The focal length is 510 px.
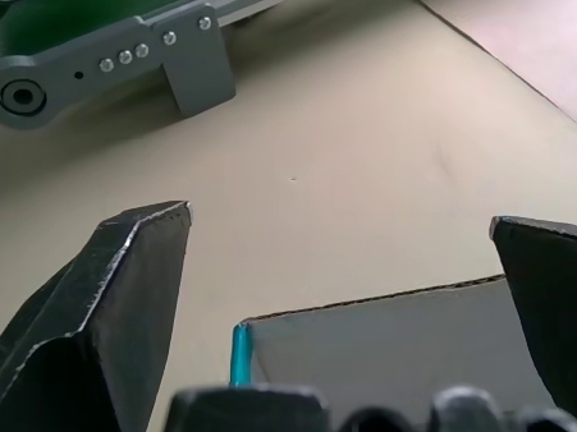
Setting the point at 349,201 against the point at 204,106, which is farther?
the point at 204,106

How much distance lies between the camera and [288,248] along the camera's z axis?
25.7cm

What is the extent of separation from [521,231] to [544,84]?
269 millimetres

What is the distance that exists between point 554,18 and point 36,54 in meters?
0.35

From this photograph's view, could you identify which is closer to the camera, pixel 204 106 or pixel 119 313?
pixel 119 313

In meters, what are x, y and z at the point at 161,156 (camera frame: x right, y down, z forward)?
(-0.078, -0.037, 0.318)

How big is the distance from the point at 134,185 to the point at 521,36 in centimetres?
28.8

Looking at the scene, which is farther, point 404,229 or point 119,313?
point 404,229

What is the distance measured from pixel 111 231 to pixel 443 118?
10.57 inches

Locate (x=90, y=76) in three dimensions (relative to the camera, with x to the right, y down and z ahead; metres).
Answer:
(-0.109, -0.077, 0.280)

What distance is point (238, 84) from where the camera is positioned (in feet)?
1.18

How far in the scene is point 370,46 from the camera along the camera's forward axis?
0.37 metres

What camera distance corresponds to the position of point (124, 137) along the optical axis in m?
0.34

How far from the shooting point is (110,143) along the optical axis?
1.091 feet

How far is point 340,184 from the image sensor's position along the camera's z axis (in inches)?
11.10

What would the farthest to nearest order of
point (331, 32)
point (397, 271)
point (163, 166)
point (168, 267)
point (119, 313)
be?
1. point (331, 32)
2. point (163, 166)
3. point (397, 271)
4. point (168, 267)
5. point (119, 313)

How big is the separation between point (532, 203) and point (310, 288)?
0.402 feet

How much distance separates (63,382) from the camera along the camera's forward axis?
0.203 feet

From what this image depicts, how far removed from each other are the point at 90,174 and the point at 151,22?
0.328ft

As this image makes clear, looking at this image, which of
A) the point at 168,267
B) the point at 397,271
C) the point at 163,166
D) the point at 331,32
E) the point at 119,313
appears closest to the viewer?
the point at 119,313

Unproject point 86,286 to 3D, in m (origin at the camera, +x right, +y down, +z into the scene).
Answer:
(-0.026, 0.009, 0.067)

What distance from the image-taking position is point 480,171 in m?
0.28

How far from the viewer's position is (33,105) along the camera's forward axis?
27.4 cm
